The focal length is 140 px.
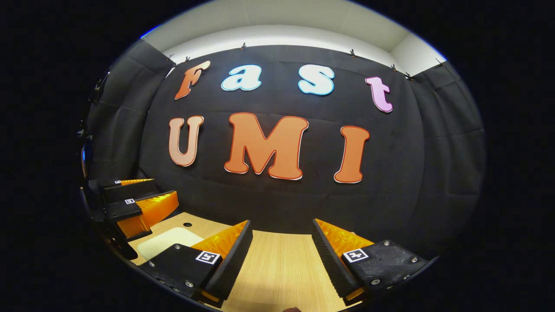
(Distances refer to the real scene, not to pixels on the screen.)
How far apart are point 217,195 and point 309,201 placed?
17.90 inches

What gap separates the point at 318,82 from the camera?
0.581 m

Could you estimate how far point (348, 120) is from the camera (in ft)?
1.889

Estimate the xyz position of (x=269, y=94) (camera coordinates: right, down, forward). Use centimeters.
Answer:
(-4.1, -35.5, 59.7)

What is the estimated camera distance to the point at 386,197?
588 millimetres

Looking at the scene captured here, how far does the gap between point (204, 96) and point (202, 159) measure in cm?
39.6

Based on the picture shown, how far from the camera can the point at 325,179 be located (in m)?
0.596

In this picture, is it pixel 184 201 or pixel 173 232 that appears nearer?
pixel 173 232

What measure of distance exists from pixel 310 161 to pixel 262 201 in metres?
0.304

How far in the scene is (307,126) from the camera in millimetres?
582

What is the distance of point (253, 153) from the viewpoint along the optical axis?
1.965 ft

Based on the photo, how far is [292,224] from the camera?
637 mm

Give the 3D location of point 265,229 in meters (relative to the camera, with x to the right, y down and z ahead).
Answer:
(-0.069, 0.417, 0.652)

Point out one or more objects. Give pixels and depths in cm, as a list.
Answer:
- light wooden table (282, 264): 41.0 cm

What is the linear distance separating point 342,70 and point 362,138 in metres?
0.451

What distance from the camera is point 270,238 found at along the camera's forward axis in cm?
61.5
